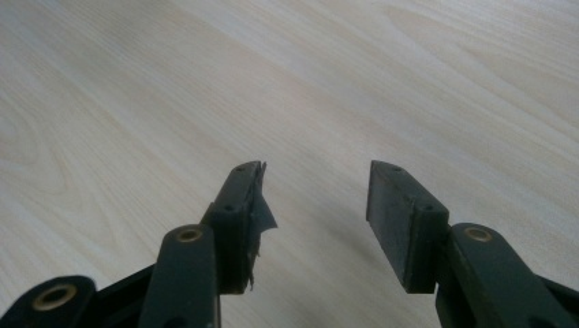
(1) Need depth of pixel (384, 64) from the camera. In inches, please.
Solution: It's roughly 6.3in from the lens.
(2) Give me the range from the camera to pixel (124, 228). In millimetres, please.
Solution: 150mm from the camera.
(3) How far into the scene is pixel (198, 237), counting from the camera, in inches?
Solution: 2.7in.
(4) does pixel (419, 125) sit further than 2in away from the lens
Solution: Yes
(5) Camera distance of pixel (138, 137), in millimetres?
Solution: Depth: 166mm.
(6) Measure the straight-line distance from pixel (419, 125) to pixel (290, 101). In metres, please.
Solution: The distance is about 0.067m.
